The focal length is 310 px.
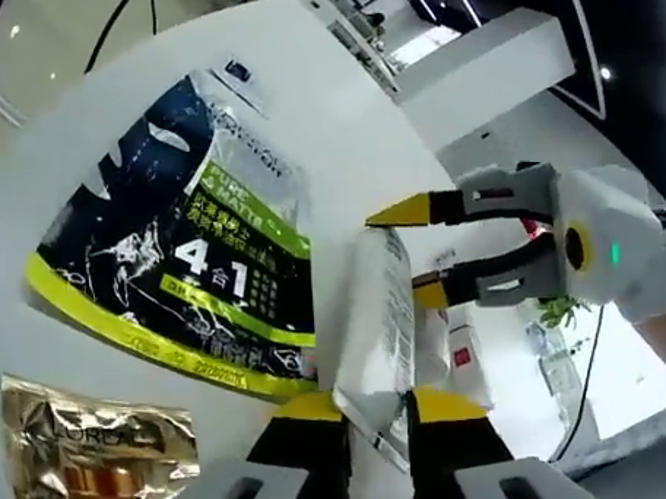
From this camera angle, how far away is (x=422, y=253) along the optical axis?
0.332 m

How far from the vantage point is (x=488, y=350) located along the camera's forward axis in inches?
15.30

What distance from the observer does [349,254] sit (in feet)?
0.703

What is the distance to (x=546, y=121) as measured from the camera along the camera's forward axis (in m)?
2.711

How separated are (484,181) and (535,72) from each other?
3.094 meters

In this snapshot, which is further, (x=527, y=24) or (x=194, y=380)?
(x=527, y=24)

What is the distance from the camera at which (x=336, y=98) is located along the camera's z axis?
0.404 meters

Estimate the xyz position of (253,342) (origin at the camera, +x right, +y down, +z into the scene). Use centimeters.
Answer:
(-3.2, 3.6, 11.5)

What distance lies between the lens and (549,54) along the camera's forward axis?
192.5 cm

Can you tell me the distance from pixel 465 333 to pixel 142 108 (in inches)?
11.60

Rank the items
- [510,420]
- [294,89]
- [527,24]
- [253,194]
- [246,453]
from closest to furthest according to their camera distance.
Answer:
[246,453] → [253,194] → [294,89] → [510,420] → [527,24]

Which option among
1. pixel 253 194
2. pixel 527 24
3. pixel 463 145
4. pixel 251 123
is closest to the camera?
pixel 253 194

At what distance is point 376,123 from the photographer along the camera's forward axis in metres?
0.533

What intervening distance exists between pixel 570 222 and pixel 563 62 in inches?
129.87

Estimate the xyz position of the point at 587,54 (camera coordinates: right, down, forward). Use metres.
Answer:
(2.386, -1.944, 1.747)

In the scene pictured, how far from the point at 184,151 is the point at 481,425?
160mm

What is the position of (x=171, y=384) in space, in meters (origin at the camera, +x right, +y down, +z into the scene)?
(-0.053, 0.042, 0.082)

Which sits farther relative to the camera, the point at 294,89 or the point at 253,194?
the point at 294,89

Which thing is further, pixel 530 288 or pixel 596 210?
pixel 530 288

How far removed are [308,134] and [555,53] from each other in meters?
3.182

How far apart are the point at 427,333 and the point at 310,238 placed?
0.099 metres

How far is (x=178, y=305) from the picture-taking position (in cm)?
9.7

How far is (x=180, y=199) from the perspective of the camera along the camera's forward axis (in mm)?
117
